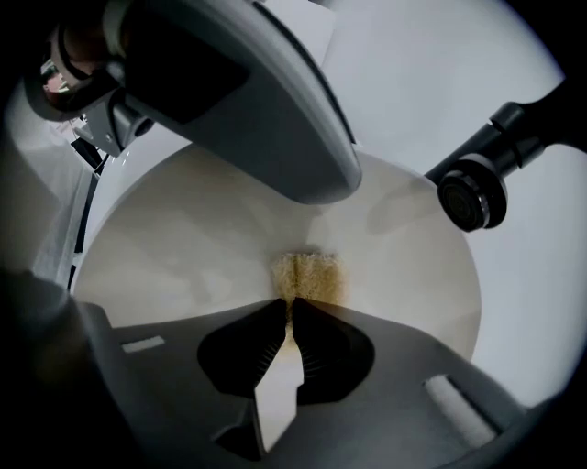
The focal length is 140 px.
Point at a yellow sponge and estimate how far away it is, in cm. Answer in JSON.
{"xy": [306, 278], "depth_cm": 10.4}
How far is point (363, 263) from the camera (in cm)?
10.1
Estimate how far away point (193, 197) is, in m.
0.090
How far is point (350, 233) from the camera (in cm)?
9.5
